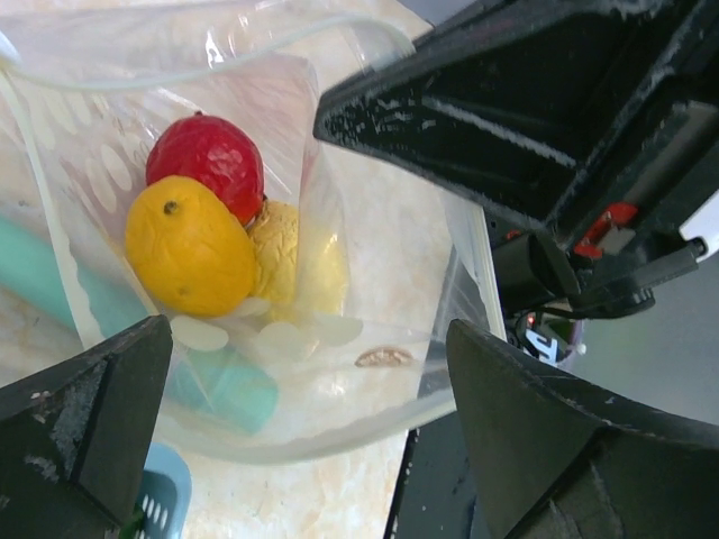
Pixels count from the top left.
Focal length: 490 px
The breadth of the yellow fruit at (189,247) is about 7 centimetres.
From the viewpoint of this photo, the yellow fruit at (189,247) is 23 centimetres away.
